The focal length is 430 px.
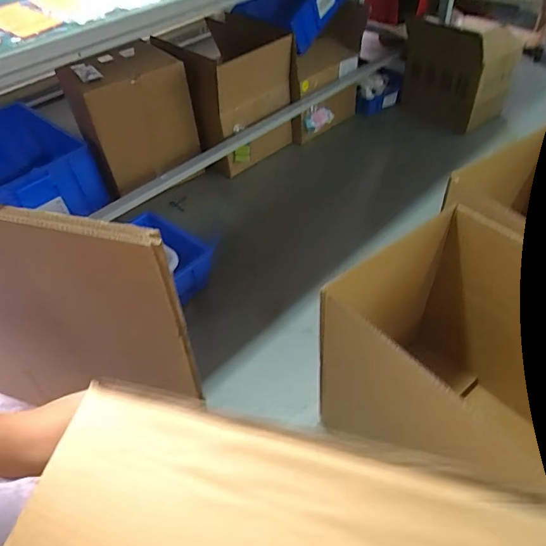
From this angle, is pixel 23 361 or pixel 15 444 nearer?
pixel 15 444

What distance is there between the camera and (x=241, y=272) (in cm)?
172.8

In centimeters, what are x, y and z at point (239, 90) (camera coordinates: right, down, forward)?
(-11.6, -62.6, 146.6)

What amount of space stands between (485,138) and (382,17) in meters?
1.17

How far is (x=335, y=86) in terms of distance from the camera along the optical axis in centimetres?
166.0

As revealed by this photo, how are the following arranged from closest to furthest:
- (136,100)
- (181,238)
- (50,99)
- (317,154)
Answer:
1. (181,238)
2. (136,100)
3. (50,99)
4. (317,154)

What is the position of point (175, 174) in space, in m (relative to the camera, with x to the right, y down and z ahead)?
(-0.295, -0.297, 1.292)

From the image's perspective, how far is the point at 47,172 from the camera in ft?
4.50

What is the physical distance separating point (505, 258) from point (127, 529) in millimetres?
727

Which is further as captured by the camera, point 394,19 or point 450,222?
point 394,19

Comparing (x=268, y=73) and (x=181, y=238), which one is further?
(x=268, y=73)

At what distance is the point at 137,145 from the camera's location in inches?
57.36

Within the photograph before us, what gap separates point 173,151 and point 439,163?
3.317 ft

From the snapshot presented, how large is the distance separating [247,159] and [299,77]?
33.1cm

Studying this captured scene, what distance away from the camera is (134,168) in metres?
1.48

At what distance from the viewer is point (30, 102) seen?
156.4 cm

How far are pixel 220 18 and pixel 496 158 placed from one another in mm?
1214

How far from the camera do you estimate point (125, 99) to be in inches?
54.03

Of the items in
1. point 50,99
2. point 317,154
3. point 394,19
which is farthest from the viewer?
point 394,19

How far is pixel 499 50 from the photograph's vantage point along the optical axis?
1.45 meters

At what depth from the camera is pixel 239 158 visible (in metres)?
1.52

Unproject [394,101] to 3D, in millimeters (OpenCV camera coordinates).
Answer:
(529, -743, 1857)

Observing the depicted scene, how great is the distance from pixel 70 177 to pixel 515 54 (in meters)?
1.54
